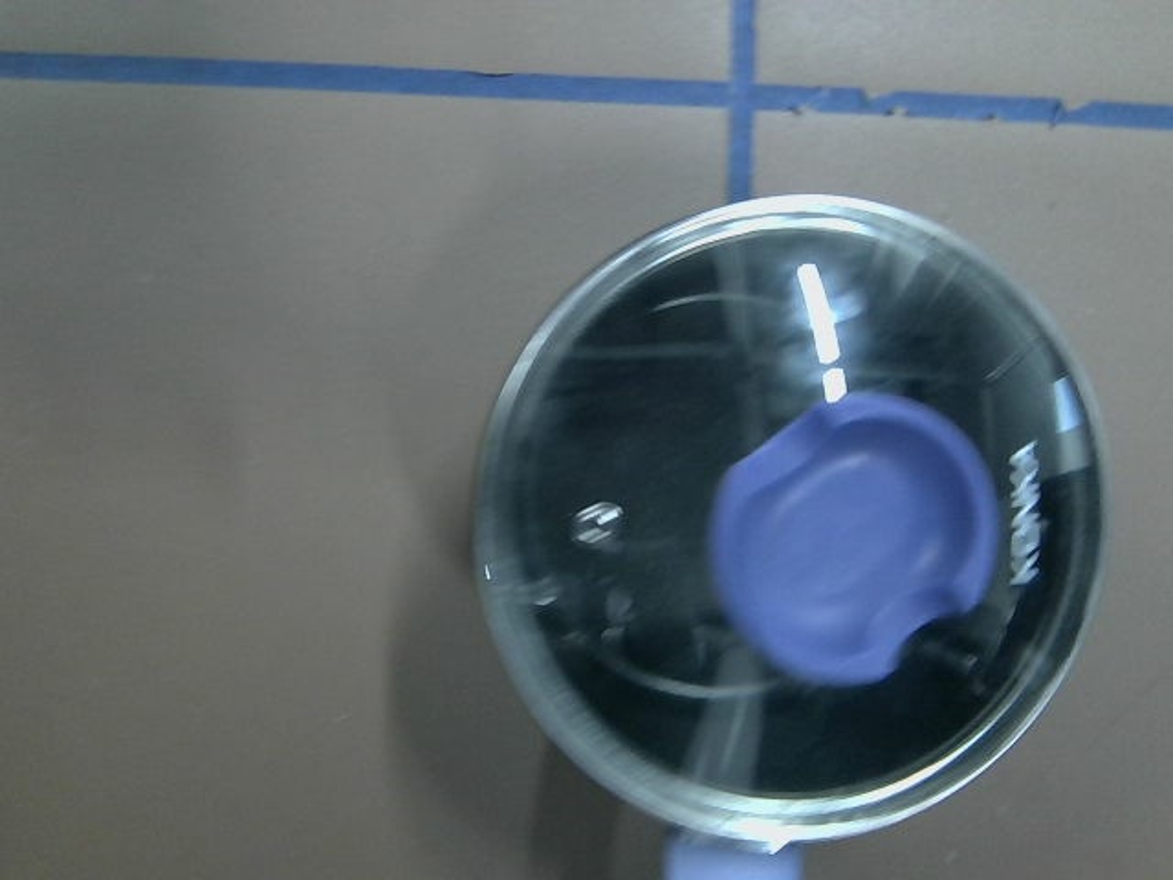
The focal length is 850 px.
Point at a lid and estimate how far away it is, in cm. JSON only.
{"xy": [792, 514], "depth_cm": 19.7}
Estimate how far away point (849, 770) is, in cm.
24.9
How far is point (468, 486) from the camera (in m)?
0.321
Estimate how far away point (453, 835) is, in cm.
32.0
